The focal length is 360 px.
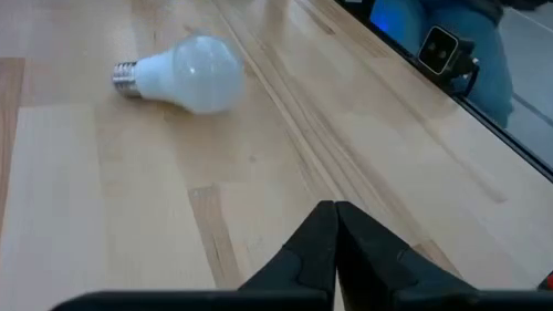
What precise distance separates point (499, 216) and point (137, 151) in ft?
0.861

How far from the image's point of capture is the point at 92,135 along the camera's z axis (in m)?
0.250

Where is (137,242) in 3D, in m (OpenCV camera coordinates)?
(-0.074, 0.047, 0.197)

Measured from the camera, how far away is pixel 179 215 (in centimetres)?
21.4

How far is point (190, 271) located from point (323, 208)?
116 mm

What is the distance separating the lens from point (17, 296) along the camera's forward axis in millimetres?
169

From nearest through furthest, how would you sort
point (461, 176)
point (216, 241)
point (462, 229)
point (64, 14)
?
point (216, 241) → point (462, 229) → point (461, 176) → point (64, 14)

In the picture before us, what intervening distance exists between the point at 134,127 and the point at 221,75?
0.237ft

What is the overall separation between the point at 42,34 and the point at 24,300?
256mm

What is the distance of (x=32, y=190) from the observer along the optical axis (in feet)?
0.689

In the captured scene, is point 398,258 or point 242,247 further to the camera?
point 242,247

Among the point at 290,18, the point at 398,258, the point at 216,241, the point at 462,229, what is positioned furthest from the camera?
the point at 290,18

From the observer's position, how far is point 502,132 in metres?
0.341

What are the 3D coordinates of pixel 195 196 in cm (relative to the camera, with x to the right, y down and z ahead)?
(-5.0, 2.5, 22.5)

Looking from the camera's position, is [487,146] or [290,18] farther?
[290,18]

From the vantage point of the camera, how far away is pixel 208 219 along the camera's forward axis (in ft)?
0.703

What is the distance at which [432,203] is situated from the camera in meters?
0.254

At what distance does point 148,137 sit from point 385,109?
8.34 inches

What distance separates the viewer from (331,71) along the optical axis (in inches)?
14.72

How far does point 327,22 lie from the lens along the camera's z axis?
47.3 cm

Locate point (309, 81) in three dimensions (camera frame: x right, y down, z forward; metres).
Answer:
(0.033, -0.073, 0.352)

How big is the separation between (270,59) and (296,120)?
0.333 ft
